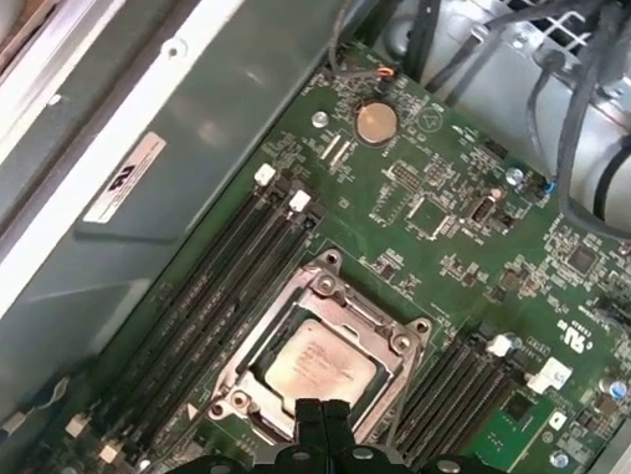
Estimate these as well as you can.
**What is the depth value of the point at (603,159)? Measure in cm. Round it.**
Depth: 26 cm.

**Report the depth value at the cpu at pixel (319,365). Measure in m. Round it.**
Close to 0.24 m.

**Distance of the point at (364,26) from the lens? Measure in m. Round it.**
The camera is 0.26 m from the point at (364,26).

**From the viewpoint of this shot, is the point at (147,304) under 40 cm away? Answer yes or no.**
Yes

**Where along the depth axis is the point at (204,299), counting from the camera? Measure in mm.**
238 mm from the camera.

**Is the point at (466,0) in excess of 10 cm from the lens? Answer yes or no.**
Yes

